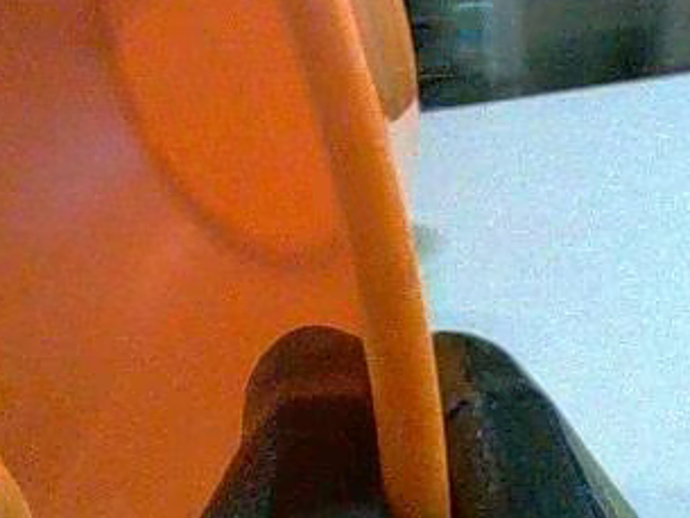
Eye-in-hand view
1. I'd like to know how much farther point x=584, y=351 is than point x=381, y=503 from where the camera is. Reply in plain English.
The extra depth of point x=584, y=351 over point x=381, y=503 is 38.3 cm.
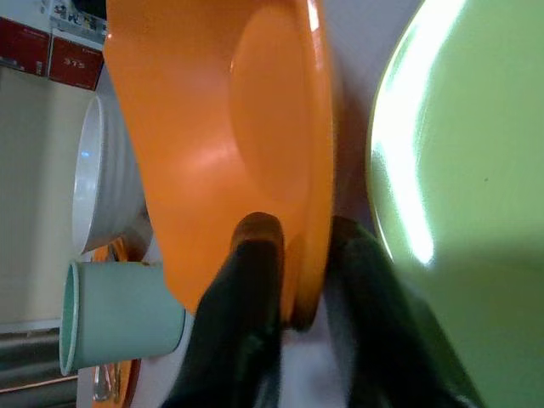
2. I'd like to know how much farther point x=105, y=172 is than point x=199, y=196 from where the camera is. Reply in plain English.
The extra depth of point x=105, y=172 over point x=199, y=196 is 7.6 cm.
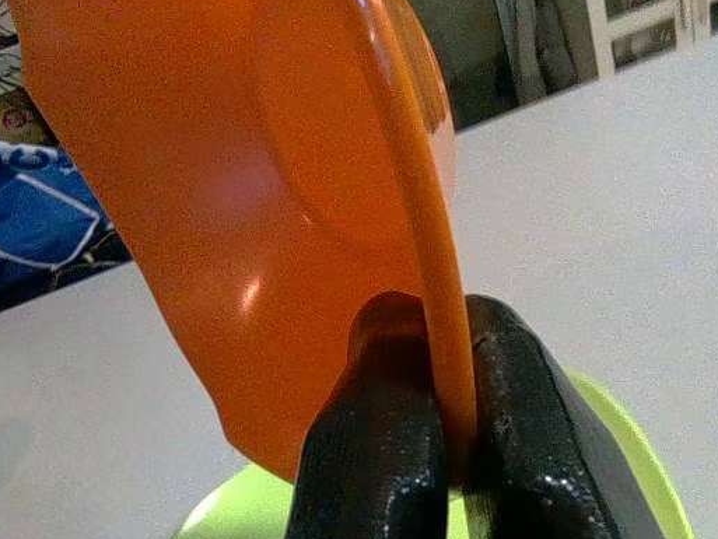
3. I'd like to know how much farther point x=689, y=188 is than point x=510, y=366 from where the camera is. Reply in plain English.
The extra depth of point x=689, y=188 over point x=510, y=366 is 28.4 cm.
